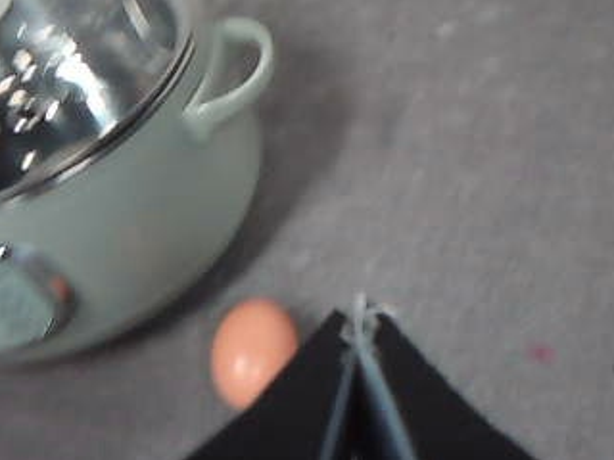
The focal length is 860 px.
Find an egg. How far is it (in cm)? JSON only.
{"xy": [256, 345], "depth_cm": 42.1}
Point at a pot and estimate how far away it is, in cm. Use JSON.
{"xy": [8, 146], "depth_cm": 53.0}
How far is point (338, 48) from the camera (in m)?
0.613
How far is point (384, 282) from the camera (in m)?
0.477
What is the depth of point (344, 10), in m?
0.641
